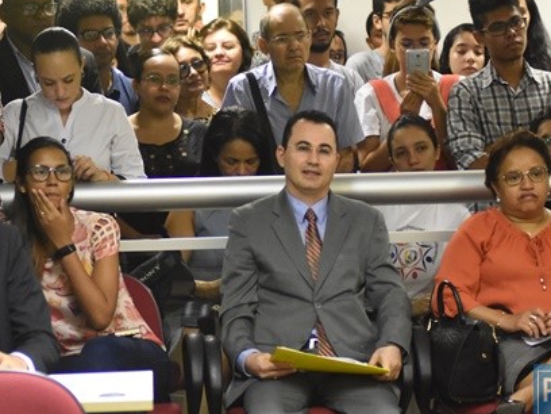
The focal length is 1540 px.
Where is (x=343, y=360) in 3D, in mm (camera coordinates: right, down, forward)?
(216, 485, 4892)

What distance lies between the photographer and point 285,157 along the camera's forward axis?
5.49 meters

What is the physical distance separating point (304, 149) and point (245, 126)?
0.71 m

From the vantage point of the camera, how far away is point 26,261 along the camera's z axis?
4.89m

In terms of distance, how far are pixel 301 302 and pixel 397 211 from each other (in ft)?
3.26

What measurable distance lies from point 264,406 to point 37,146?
120 centimetres

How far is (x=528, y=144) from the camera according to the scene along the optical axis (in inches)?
219

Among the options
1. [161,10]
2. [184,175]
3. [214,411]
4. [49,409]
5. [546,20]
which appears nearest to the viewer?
[49,409]

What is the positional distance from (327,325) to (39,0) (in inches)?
85.5

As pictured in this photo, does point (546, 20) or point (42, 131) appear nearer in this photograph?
point (42, 131)

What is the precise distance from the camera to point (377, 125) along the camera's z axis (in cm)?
673

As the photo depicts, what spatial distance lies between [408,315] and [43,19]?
2241 millimetres

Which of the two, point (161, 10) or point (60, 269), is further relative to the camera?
point (161, 10)

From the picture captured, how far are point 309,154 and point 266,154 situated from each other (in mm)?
742

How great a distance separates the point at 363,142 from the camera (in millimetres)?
6699

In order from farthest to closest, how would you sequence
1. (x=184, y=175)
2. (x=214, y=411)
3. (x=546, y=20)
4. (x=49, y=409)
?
(x=546, y=20) > (x=184, y=175) > (x=214, y=411) > (x=49, y=409)

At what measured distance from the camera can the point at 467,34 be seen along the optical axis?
26.3 ft

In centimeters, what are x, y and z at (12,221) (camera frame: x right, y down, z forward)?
(-91, 5, 533)

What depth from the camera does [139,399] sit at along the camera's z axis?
424 centimetres

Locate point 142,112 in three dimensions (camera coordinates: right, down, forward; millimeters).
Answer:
(-559, -395, 6467)

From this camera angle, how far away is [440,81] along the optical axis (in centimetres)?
692

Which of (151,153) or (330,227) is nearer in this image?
(330,227)

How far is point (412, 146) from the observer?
20.3ft
